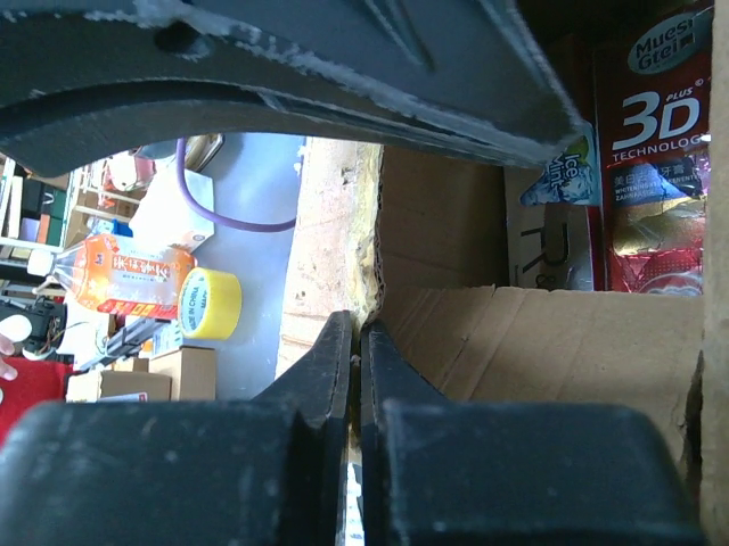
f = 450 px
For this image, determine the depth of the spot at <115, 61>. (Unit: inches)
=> That's 3 in.
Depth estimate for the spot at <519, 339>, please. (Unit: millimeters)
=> Somewhere near 128 mm.
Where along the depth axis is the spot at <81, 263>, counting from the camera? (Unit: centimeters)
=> Roughly 56 cm from the viewpoint.
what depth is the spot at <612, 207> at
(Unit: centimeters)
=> 21 cm or so.
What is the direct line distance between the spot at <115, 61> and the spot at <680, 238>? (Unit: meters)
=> Estimated: 0.21 m.
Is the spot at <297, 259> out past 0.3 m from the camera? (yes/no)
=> No.
